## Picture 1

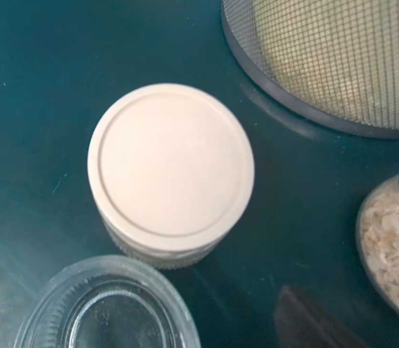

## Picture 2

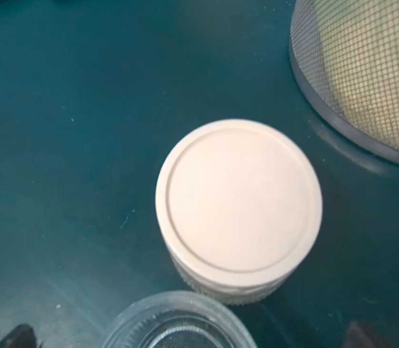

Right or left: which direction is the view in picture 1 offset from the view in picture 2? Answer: Right
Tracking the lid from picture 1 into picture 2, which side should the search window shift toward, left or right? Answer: Right
